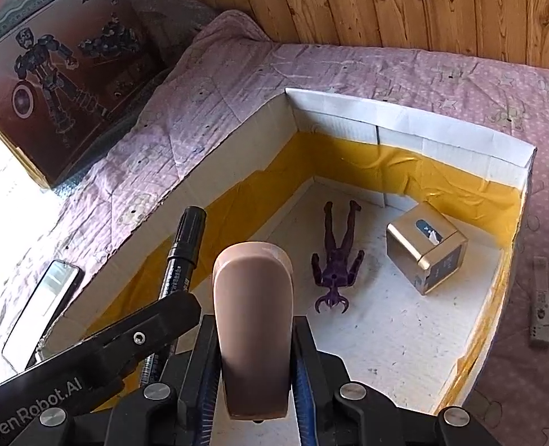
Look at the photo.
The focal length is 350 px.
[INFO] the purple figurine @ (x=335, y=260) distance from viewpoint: 305 millimeters.
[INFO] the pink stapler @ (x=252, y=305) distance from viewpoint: 96 millimeters.
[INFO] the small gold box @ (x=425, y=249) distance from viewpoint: 242 millimeters.
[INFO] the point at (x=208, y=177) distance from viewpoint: 270 millimeters.
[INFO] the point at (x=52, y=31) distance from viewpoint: 530 millimeters.
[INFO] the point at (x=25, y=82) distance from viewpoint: 512 millimeters.
